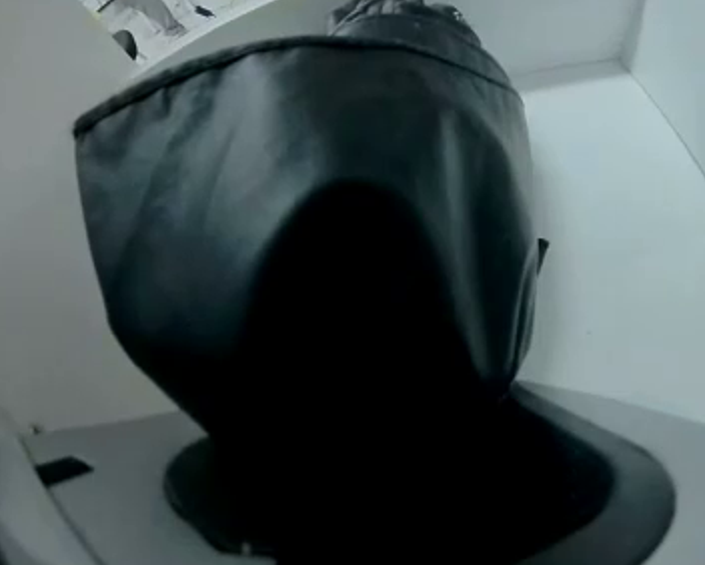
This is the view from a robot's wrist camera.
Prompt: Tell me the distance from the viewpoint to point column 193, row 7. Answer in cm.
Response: 214.2

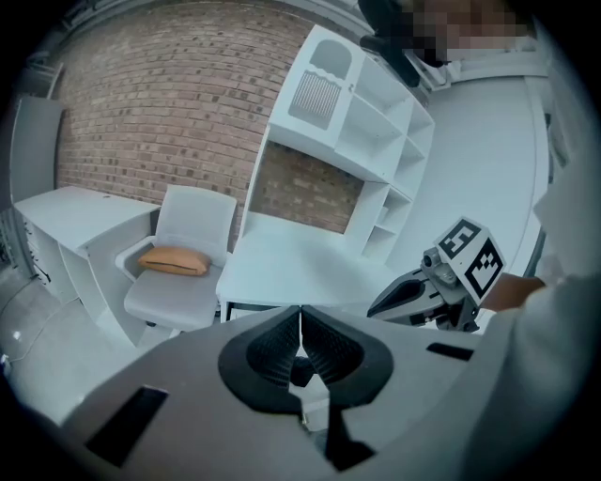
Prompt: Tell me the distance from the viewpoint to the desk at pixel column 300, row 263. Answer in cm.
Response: 58.5

